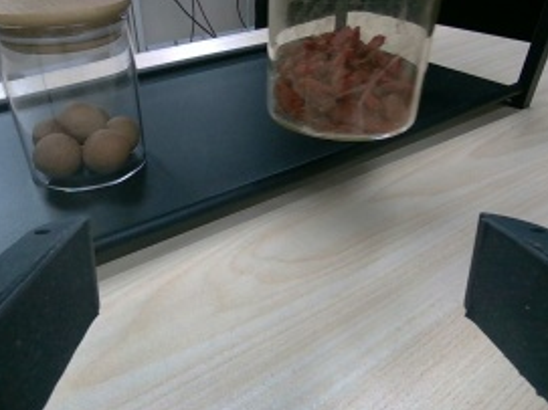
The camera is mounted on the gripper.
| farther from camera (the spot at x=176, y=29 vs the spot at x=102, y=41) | spot at x=176, y=29 |
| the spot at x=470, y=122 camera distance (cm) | 31.1 |
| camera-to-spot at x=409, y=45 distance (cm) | 16.2 |
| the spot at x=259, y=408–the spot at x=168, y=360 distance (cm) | 3.6 |
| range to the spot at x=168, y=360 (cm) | 14.9 |
